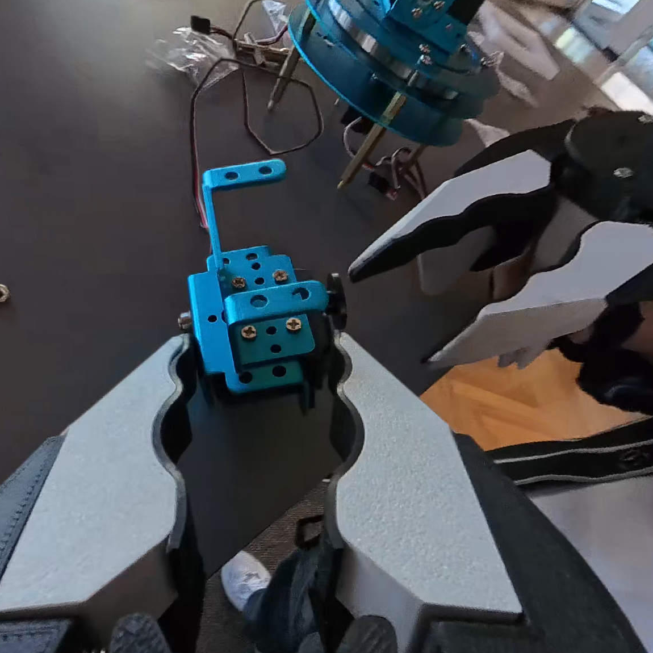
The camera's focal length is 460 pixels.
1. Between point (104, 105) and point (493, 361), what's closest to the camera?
point (104, 105)
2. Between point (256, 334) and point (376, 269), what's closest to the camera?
point (256, 334)
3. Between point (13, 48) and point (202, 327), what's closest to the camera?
point (202, 327)
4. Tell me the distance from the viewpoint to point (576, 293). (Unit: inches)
7.1
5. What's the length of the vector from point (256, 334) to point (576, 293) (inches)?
4.7
